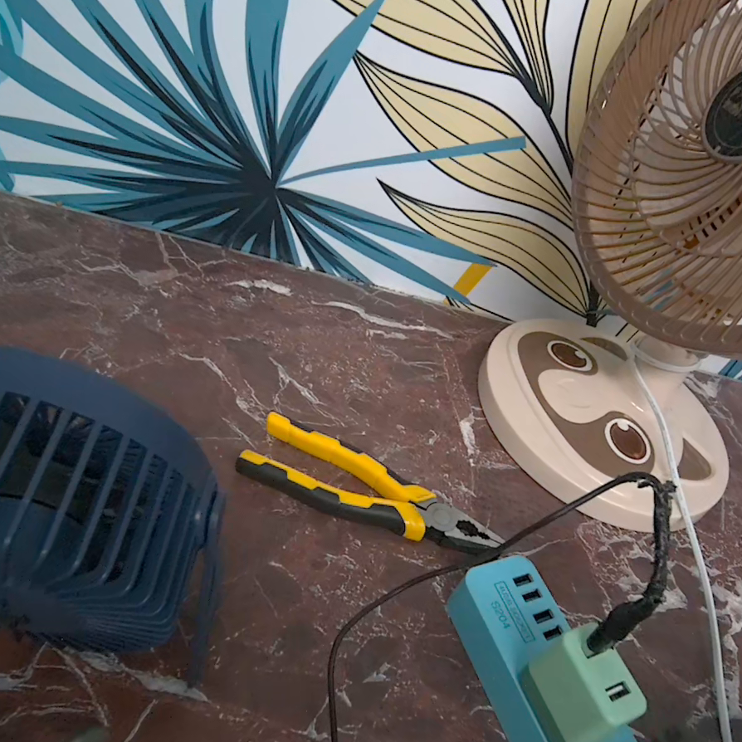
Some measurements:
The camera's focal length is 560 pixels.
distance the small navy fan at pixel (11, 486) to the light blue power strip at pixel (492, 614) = 0.23 m
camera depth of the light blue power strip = 0.31 m
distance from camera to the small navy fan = 0.18 m
